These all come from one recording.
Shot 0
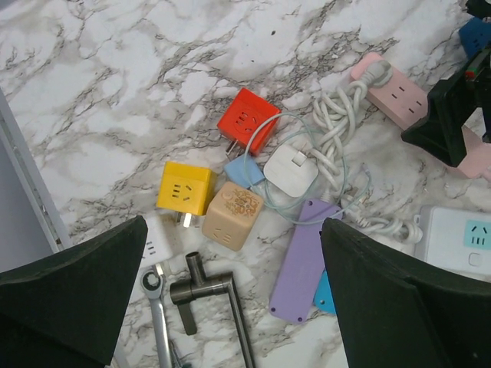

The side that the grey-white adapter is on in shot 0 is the right.
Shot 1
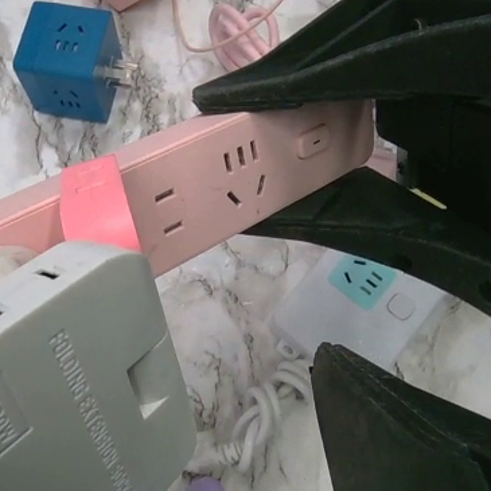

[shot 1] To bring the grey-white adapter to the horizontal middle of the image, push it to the right.
